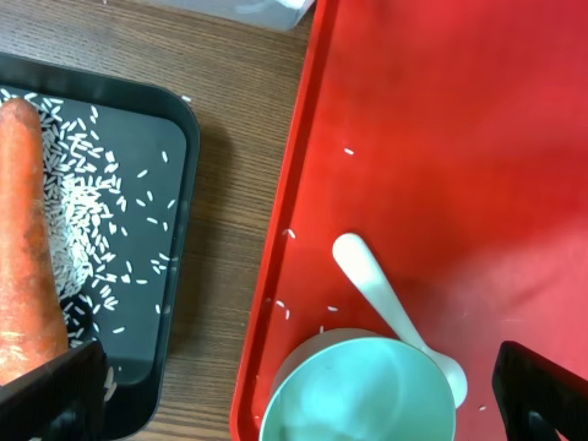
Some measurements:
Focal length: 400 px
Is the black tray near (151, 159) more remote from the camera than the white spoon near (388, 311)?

no

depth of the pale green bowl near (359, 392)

approximately 10.8 inches

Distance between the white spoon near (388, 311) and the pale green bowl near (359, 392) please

approximately 2.4 inches

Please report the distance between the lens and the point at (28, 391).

approximately 2.8 inches

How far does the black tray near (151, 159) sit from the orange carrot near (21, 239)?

approximately 3.1 inches

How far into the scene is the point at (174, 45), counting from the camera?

approximately 9.2 inches

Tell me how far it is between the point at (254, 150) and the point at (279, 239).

approximately 2.3 inches

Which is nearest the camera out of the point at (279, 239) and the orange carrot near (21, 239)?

the orange carrot near (21, 239)

